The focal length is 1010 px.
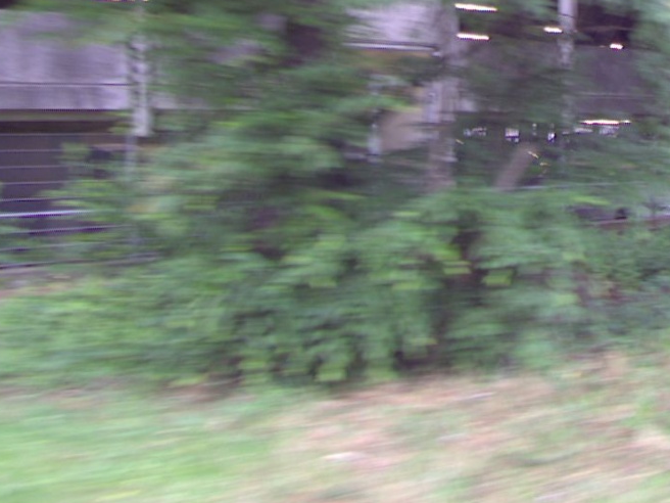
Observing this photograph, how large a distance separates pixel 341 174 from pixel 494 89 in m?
1.29

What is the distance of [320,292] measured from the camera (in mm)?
6023

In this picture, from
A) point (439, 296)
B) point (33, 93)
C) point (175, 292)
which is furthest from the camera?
point (33, 93)

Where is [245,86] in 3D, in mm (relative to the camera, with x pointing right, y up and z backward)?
(-510, 949, -6173)

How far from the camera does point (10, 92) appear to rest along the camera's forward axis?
13.4 metres

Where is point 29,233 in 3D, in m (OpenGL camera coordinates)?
(-1.90, 0.13, -6.96)

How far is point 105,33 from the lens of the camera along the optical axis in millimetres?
5157

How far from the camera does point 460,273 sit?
6.50 m

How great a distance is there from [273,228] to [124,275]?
0.97 m

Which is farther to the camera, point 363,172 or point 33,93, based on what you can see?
point 33,93

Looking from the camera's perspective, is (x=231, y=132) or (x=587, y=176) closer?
(x=231, y=132)

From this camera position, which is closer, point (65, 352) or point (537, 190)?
point (537, 190)

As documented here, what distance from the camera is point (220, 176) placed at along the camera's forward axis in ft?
20.2

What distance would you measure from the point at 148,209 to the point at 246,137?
0.67m

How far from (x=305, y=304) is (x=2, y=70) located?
28.2ft

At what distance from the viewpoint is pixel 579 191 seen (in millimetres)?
5931

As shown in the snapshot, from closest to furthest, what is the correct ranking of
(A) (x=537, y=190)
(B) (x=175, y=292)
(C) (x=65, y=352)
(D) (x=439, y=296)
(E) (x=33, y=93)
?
1. (A) (x=537, y=190)
2. (D) (x=439, y=296)
3. (B) (x=175, y=292)
4. (C) (x=65, y=352)
5. (E) (x=33, y=93)

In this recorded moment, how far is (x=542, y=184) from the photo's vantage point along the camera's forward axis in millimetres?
5878

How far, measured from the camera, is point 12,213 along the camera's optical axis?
6972 mm

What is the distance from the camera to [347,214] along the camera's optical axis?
6.58 meters

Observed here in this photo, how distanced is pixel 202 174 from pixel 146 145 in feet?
1.21

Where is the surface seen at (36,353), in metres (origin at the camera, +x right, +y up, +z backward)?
(-2.53, -0.83, -9.62)

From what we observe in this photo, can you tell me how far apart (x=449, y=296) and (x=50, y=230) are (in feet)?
8.64
